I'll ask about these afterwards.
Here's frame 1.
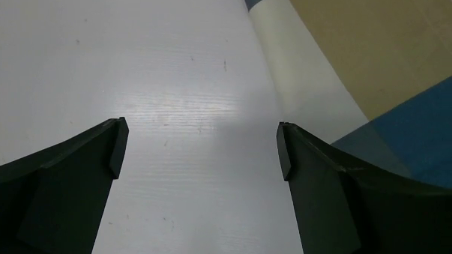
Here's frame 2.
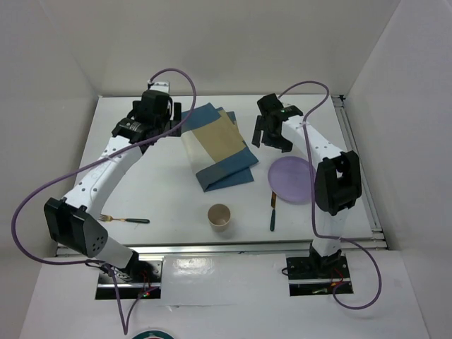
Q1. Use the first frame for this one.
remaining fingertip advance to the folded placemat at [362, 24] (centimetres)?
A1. 22.9 centimetres from the fingertips.

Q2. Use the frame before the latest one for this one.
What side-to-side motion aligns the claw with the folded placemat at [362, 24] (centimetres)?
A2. For the folded placemat at [362, 24]: 19.8 centimetres right.

